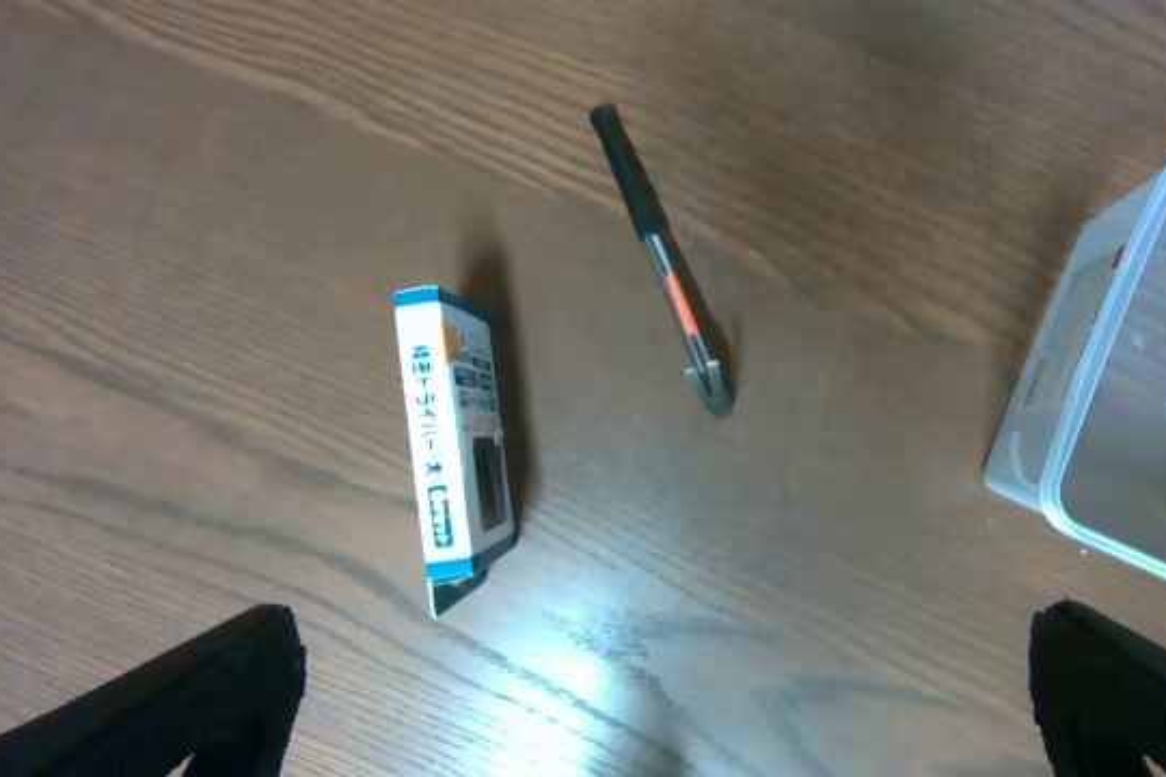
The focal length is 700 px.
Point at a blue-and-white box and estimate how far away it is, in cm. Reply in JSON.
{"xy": [443, 322], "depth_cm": 31.9}
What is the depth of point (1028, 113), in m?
0.396
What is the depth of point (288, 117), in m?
0.405
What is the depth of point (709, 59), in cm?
40.2
